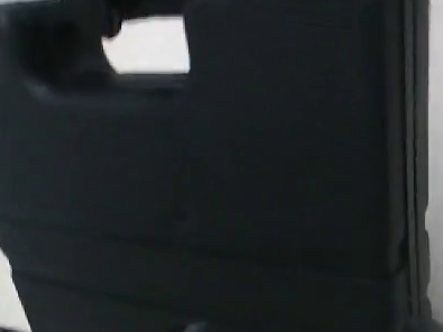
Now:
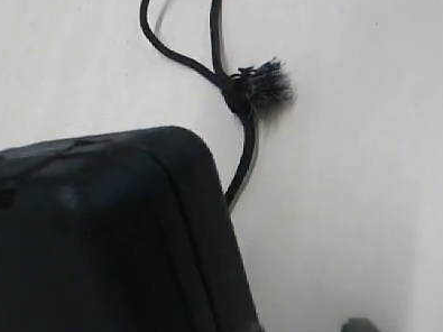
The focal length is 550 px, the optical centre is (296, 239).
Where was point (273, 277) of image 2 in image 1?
hidden
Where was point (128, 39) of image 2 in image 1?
out of view
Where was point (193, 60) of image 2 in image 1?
out of view
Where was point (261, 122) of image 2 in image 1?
hidden
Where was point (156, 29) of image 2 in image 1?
out of view
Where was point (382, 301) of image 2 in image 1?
out of view
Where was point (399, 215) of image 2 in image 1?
out of view
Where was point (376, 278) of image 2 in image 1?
out of view
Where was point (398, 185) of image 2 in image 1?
out of view
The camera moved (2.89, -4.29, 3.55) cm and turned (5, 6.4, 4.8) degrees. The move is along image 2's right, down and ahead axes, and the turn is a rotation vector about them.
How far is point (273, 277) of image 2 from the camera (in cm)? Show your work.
Same point in image 1: hidden, so can't triangulate
Depth ≈ 34.1 cm
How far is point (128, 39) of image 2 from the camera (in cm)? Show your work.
Same point in image 1: out of view, so can't triangulate
Depth ≈ 50.8 cm
